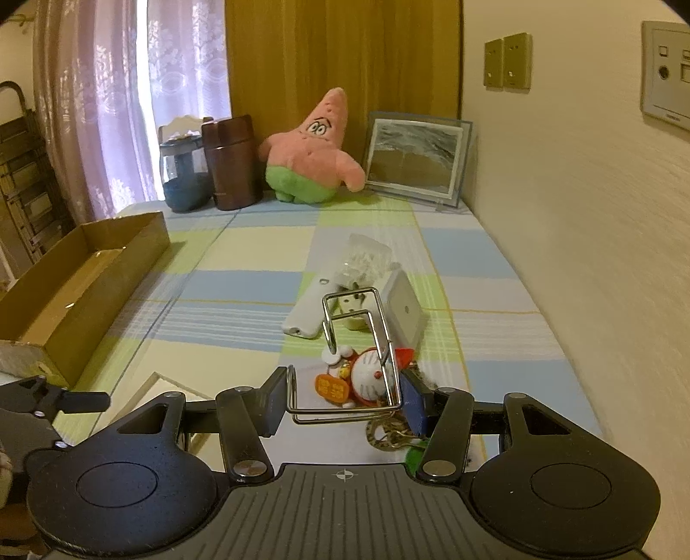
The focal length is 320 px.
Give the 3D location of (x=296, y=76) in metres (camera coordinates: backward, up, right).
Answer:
(-0.554, 0.463, -0.098)

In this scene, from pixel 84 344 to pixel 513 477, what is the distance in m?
0.406

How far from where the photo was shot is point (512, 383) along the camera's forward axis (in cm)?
25.7

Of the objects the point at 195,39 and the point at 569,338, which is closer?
the point at 569,338

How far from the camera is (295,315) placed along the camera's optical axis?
1.099 feet

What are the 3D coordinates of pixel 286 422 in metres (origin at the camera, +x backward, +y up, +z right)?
(-0.239, -0.098, -0.044)

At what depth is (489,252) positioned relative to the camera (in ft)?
1.461

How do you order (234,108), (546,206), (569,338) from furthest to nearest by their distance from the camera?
1. (234,108)
2. (546,206)
3. (569,338)

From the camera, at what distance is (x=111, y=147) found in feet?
4.399

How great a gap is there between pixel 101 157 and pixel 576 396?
7.202 ft

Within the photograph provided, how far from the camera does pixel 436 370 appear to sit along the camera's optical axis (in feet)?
0.911

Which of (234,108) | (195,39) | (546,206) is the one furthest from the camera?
(195,39)

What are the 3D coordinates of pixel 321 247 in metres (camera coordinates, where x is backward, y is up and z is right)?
(-0.471, 0.076, -0.031)

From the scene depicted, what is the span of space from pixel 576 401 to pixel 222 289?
16.48 inches

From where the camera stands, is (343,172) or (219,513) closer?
(219,513)

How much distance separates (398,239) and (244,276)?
0.765 feet

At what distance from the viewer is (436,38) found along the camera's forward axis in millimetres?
484

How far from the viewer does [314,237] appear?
1.642 ft

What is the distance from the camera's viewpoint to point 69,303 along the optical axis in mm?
373

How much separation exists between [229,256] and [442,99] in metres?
0.535

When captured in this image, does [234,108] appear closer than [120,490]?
No

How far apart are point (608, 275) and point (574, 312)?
6.5cm

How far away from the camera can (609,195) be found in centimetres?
20.0
